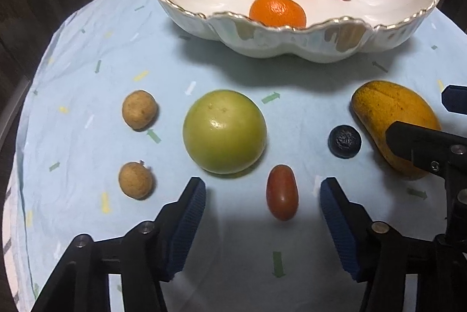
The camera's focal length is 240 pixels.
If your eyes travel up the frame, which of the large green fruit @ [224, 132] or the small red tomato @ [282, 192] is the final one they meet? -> The large green fruit.
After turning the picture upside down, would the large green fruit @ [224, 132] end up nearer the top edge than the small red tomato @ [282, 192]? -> No.
